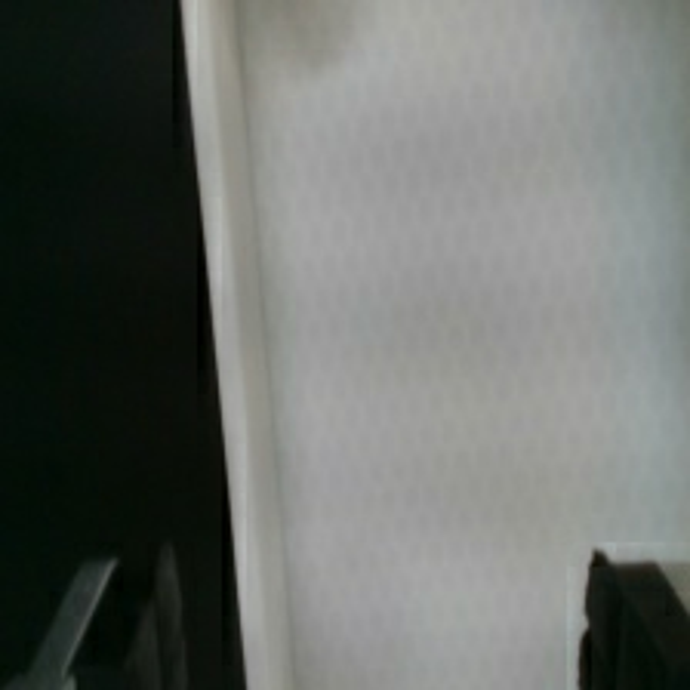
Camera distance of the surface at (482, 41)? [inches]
5.6 in
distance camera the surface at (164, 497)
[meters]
0.167 m
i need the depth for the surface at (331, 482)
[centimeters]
16.0 cm
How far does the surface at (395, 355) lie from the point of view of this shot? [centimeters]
15.4 cm
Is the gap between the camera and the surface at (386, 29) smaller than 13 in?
Yes
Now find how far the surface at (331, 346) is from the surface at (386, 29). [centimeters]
5.7 cm
